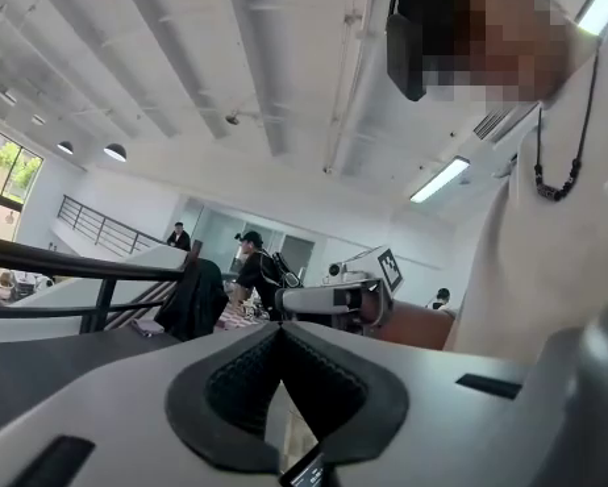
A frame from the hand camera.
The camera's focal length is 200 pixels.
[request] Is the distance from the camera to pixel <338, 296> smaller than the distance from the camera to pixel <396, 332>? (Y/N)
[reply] Y
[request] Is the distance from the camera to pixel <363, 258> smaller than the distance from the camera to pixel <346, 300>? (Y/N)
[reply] N
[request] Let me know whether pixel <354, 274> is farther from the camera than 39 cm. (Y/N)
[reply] N
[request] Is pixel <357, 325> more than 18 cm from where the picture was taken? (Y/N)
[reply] Y
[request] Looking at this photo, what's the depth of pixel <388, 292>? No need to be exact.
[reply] Looks like 27 cm.
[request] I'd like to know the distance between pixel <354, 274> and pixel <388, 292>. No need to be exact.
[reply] Around 5 cm.
